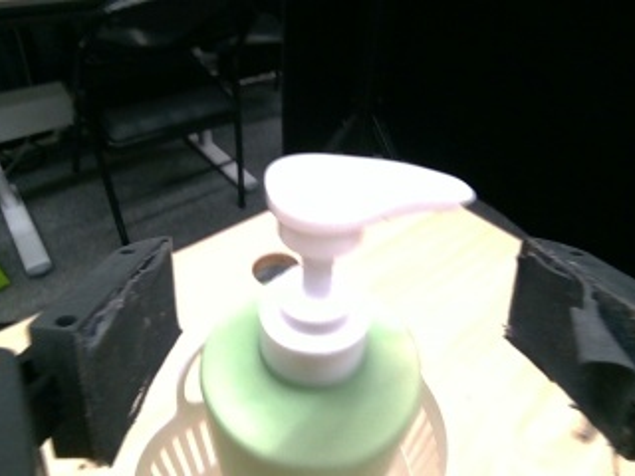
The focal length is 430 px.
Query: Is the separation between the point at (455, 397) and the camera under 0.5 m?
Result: Yes.
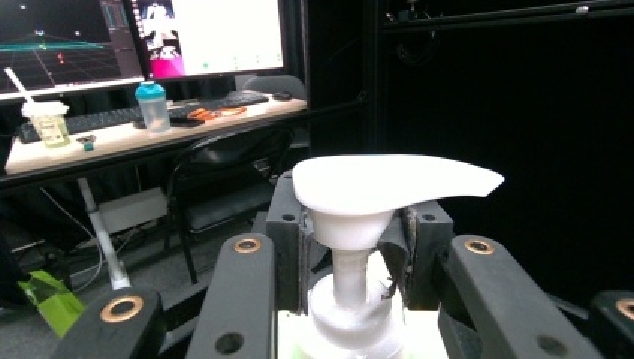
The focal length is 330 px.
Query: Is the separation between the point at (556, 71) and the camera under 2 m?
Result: Yes.
